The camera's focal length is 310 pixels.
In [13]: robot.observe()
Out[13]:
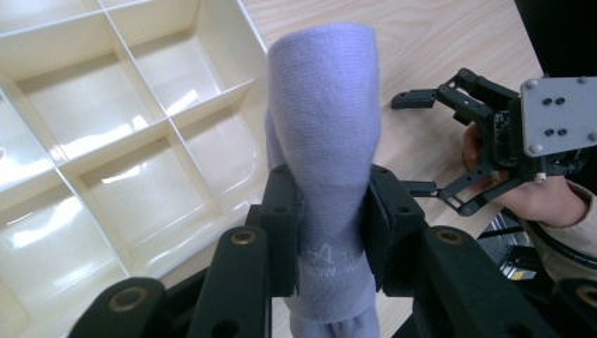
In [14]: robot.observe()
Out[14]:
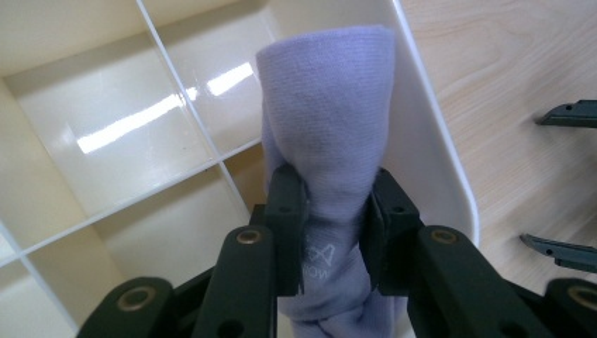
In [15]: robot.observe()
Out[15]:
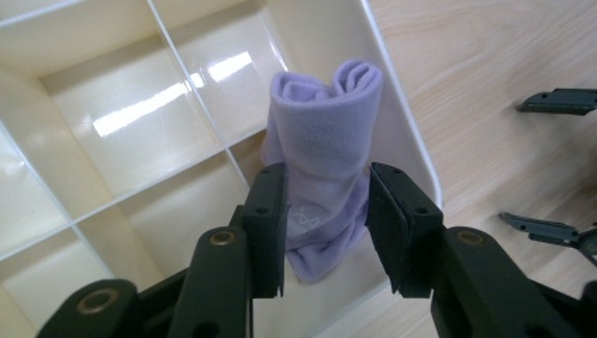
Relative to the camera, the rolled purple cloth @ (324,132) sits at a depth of 3.8 in.
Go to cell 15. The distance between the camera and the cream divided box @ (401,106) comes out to 4.1 in.
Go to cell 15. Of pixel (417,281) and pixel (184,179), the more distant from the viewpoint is pixel (184,179).
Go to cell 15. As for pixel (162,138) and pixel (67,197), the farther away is pixel (162,138).
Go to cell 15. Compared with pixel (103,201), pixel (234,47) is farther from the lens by 1.0 in.
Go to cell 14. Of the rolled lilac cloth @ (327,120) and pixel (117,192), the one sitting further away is pixel (117,192).
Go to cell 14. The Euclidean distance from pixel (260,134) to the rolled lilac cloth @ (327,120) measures 2.9 in.
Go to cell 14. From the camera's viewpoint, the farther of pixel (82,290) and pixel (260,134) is pixel (260,134).
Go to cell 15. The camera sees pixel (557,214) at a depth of 9.6 in.
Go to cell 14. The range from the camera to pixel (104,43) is 4.9 in.
